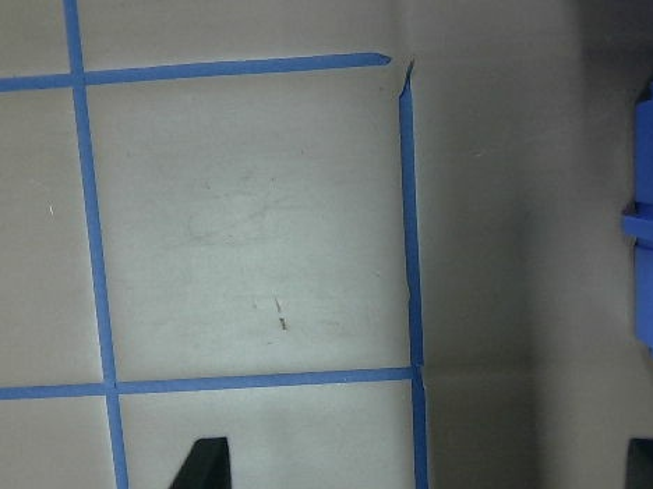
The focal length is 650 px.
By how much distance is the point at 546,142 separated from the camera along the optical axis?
0.464m

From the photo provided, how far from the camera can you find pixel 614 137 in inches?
18.08

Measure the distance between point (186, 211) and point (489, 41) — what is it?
25.5 centimetres

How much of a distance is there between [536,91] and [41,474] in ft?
1.595

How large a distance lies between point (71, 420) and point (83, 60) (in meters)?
0.277

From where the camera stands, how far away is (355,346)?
495 millimetres

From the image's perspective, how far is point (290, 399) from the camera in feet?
1.654

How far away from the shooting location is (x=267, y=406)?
50.6 centimetres

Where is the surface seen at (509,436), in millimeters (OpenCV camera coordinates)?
(142, 149, 493)

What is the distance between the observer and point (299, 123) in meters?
0.478

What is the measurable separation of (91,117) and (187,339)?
0.181m

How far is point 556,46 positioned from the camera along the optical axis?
45.5 cm

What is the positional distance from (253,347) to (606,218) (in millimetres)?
283

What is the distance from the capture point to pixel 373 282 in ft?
1.599

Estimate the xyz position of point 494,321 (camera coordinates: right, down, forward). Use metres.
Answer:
(0.128, 0.058, 0.483)

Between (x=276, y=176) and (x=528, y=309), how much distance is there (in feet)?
0.702

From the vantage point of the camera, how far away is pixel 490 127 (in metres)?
0.466

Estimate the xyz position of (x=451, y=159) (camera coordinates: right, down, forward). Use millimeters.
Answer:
(92, -63, 471)
